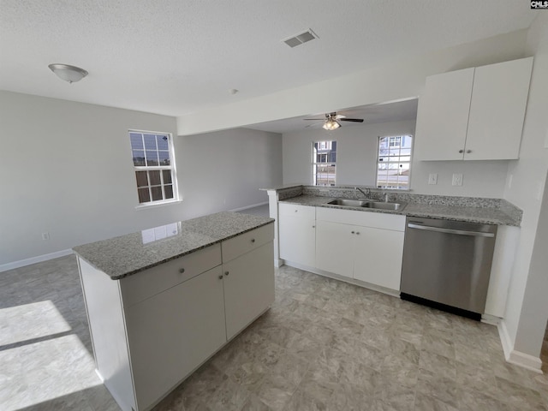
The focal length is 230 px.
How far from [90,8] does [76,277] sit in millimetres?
3010

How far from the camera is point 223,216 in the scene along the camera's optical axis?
2.24 metres

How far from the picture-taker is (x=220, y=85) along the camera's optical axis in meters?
2.96

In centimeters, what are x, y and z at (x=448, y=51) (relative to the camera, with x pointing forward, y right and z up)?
(209, 156, 138)

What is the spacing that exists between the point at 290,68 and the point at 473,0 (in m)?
1.47

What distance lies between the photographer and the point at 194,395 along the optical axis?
145cm

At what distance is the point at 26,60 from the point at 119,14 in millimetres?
1440

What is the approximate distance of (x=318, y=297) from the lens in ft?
8.13

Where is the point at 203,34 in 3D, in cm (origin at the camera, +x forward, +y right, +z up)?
(183, -56, 134)

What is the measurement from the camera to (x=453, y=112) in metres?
2.03

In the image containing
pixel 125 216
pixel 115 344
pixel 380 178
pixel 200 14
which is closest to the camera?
pixel 115 344

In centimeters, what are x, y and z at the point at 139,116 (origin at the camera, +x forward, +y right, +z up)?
(440, -255, 169)

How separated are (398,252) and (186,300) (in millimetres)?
1990

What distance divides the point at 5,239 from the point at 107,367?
10.7 ft

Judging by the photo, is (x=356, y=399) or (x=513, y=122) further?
(x=513, y=122)

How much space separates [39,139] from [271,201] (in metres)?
3.48

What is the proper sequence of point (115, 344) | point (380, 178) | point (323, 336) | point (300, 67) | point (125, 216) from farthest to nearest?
point (380, 178) → point (125, 216) → point (300, 67) → point (323, 336) → point (115, 344)

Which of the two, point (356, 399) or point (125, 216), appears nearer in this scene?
point (356, 399)

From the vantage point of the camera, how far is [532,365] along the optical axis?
1.58m

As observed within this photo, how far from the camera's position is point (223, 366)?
1.65m

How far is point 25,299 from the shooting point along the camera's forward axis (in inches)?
99.9

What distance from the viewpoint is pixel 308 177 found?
767cm

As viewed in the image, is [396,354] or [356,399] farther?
[396,354]
